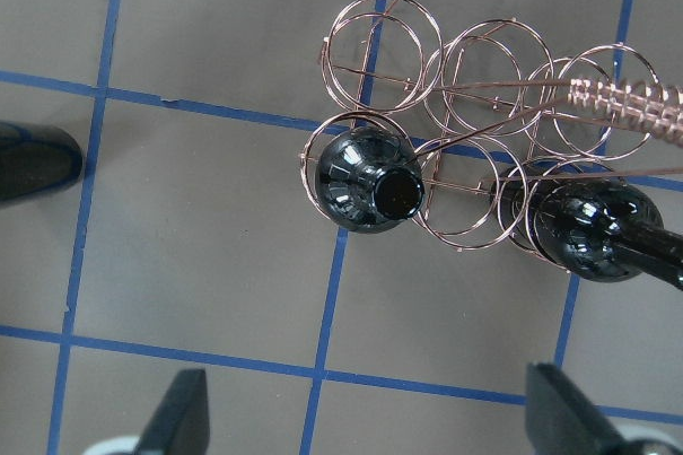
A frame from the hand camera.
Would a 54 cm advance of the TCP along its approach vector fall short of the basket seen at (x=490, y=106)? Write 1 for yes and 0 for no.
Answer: 0
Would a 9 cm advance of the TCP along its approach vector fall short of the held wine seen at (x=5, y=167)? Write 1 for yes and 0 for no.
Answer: 1
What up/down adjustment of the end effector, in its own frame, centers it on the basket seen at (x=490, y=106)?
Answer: up: 10.1 cm
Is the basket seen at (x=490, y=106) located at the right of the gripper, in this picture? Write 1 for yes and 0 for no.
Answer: 1
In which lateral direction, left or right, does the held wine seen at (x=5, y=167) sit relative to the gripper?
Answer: left
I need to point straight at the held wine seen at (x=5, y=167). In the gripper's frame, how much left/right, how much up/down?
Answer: left: 23.2 cm and up: 5.1 cm
